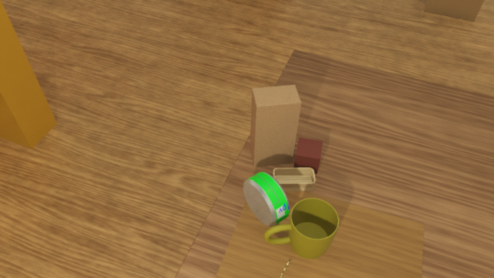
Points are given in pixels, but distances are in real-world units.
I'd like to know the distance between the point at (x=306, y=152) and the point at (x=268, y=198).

~0.150 m

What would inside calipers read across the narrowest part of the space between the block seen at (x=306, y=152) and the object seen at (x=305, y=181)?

~0.007 m

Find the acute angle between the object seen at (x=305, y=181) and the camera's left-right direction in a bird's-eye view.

~1 degree

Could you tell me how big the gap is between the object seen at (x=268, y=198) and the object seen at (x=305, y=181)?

~0.026 m

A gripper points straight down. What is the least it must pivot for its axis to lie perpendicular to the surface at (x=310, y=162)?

~90 degrees

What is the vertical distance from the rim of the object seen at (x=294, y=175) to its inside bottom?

~0.019 m

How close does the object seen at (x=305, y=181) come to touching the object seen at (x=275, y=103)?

~0.025 m

